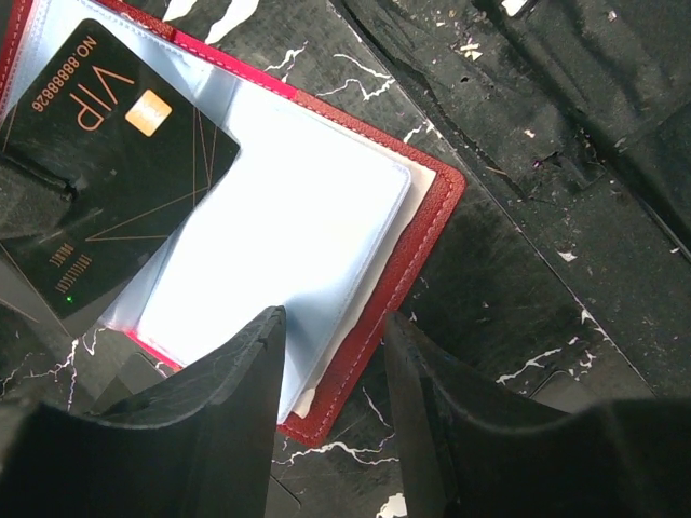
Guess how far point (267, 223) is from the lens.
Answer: About 14.7 centimeters.
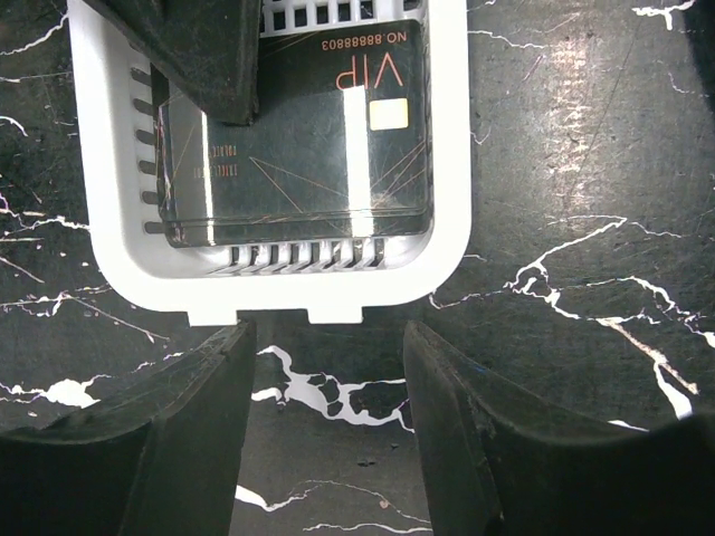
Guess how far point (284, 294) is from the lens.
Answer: About 12.7 centimeters.
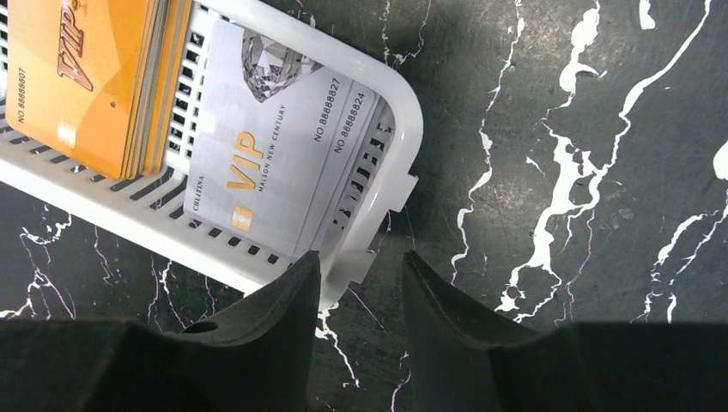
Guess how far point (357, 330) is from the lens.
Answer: About 21.1 centimeters.
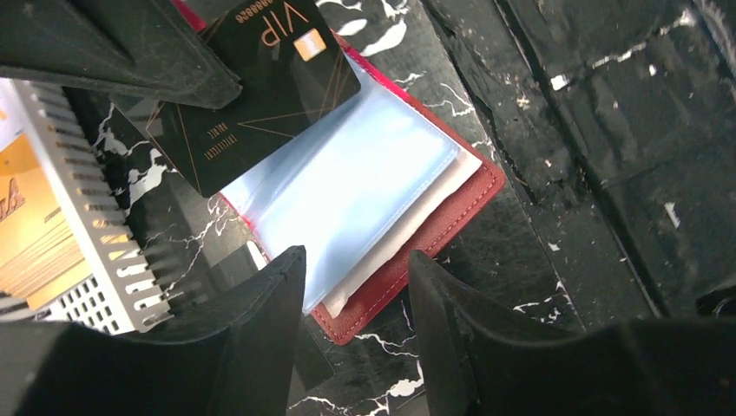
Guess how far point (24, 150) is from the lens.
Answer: About 20.3 centimeters.
